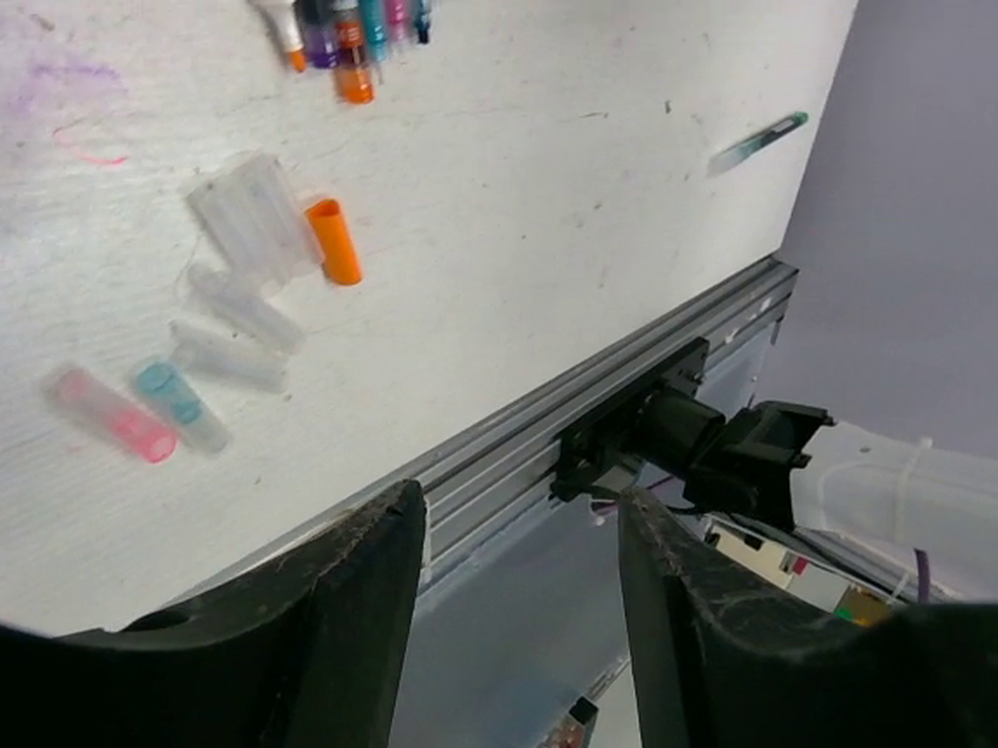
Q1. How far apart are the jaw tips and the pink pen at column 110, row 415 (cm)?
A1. approx 14.7 centimetres

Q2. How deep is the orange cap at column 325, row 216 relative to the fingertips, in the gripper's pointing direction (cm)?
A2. Estimated 12.7 centimetres.

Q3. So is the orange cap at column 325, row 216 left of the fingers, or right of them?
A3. Left, I think.

